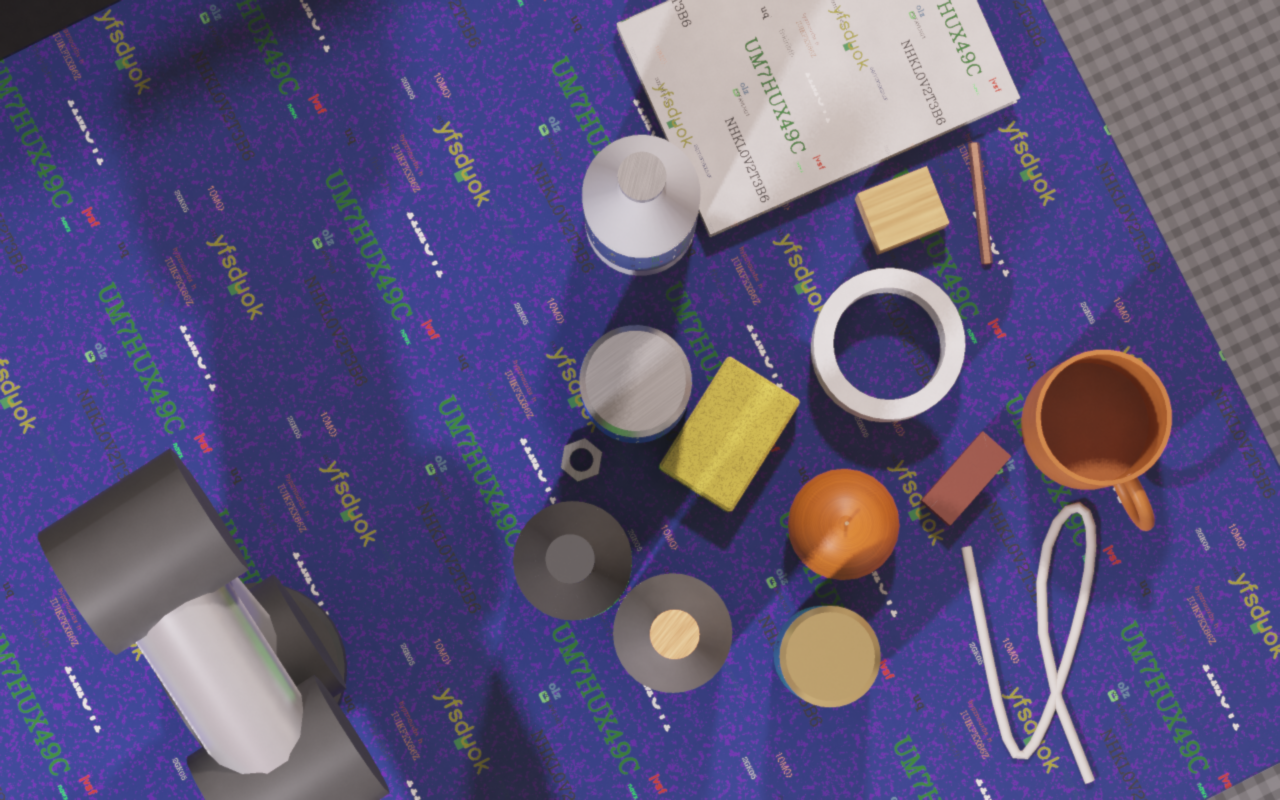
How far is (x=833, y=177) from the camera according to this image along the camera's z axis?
2.880 metres

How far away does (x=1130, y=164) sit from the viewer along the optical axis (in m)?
3.615

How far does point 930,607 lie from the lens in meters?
2.891

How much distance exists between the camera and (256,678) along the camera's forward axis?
264.0 cm

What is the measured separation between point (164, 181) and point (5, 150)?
111 millimetres

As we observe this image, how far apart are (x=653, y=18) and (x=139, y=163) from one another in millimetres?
366

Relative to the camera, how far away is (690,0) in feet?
9.468

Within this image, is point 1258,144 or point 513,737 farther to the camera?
point 1258,144

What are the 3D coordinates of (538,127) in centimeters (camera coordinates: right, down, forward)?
(-7.0, -18.7, 290.6)

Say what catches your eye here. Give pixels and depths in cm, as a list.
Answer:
- block (965, 478): 287.2 cm
- can (827, 655): 276.7 cm

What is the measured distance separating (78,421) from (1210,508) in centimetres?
77.5

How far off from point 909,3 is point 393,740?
61.2 cm

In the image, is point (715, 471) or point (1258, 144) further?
point (1258, 144)

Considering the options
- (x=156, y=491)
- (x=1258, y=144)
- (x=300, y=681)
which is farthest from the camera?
(x=1258, y=144)

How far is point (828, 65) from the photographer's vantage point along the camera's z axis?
2.884m

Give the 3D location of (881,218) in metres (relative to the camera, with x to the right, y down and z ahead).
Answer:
(0.163, -0.123, 2.865)

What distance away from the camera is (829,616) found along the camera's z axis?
2769 mm

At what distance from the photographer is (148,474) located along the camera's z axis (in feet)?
8.506
